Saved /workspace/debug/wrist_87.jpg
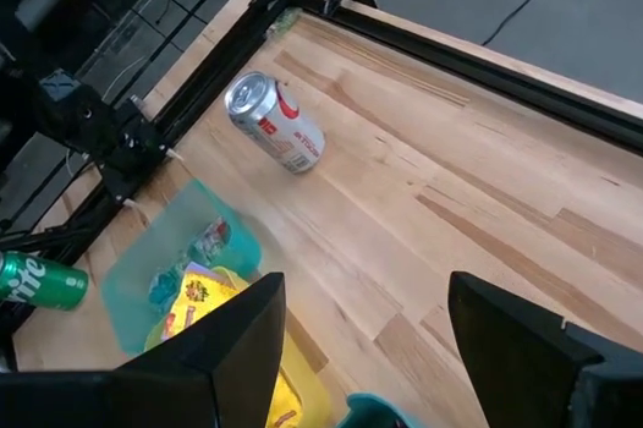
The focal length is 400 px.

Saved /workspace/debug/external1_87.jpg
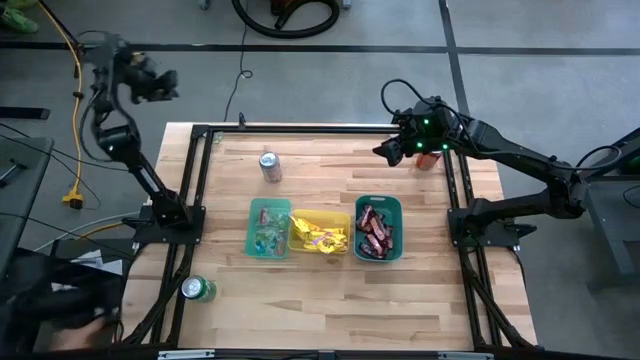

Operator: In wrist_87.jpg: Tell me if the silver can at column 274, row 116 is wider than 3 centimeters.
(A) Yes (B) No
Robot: (A)
